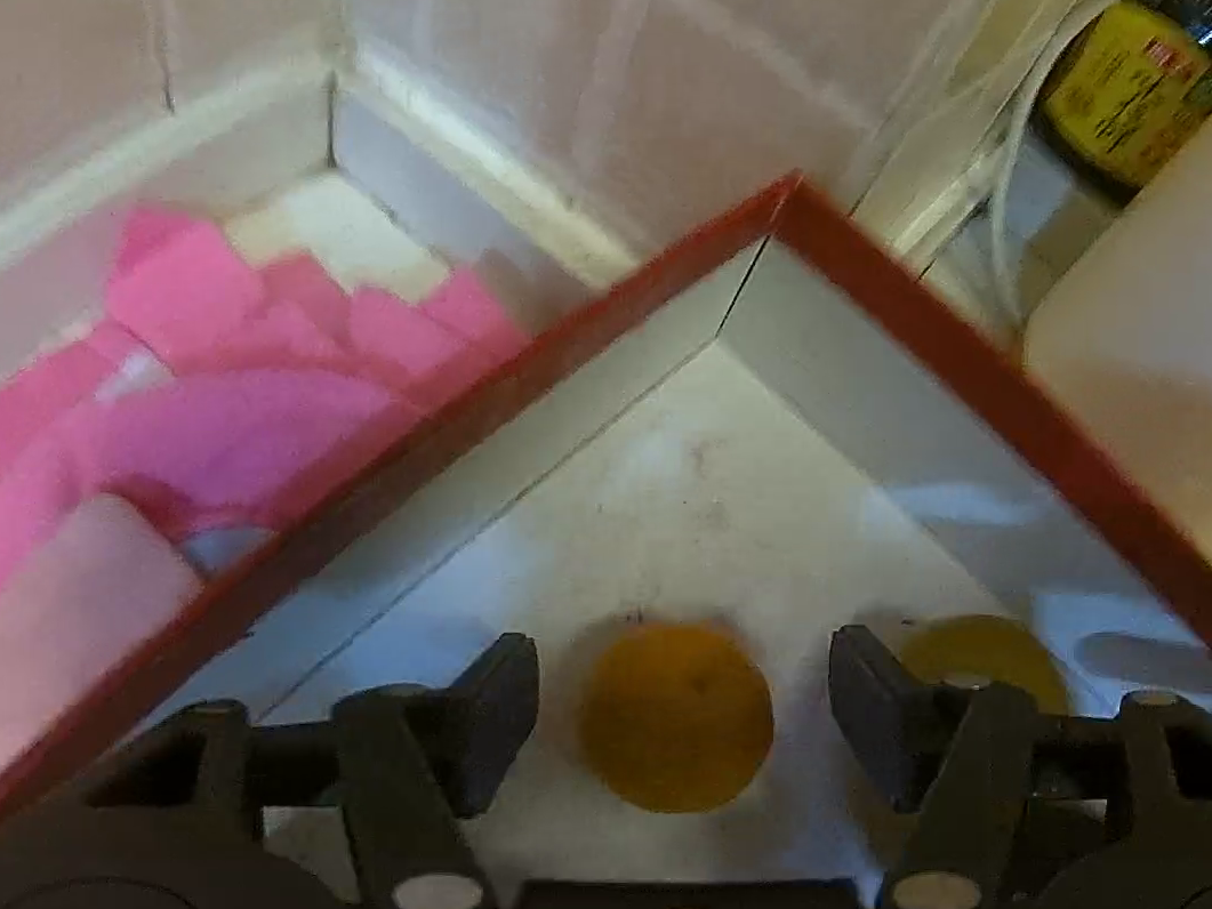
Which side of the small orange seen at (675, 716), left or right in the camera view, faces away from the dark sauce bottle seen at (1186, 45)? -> Left
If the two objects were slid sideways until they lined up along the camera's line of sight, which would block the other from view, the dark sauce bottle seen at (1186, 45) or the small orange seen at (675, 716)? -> The small orange
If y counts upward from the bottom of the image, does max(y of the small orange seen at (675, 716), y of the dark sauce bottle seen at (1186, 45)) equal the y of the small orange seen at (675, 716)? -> No
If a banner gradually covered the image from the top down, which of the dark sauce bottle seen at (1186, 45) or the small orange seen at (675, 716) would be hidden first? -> The dark sauce bottle
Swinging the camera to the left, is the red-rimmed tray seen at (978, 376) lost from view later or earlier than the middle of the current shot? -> Earlier
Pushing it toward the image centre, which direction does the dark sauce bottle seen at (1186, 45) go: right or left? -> Left
